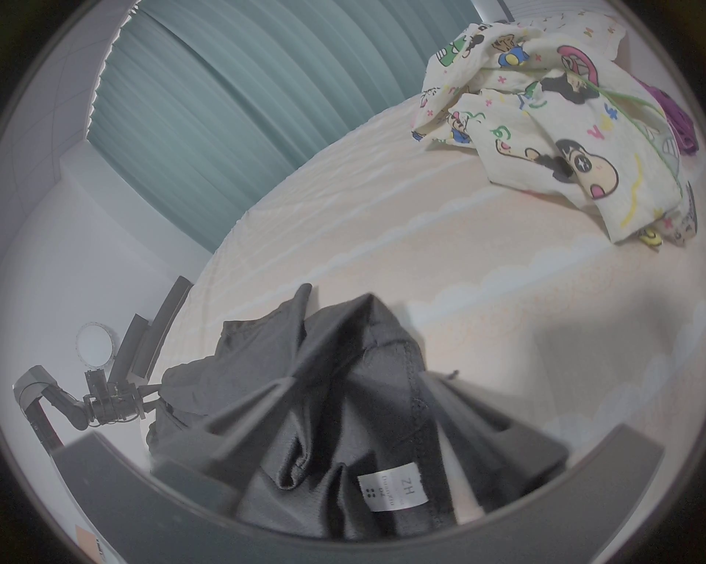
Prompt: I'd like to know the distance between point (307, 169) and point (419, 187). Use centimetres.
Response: 67.1 cm

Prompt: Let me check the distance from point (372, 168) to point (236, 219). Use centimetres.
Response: 200.7 cm

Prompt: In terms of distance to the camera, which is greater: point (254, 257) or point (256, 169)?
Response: Point (256, 169)

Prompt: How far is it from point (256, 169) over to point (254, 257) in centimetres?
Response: 141.1 cm

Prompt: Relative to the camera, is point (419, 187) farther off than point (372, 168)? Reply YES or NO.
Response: NO

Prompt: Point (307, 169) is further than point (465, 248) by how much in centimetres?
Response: 57.8 cm

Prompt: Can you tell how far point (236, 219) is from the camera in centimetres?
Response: 176.9 cm

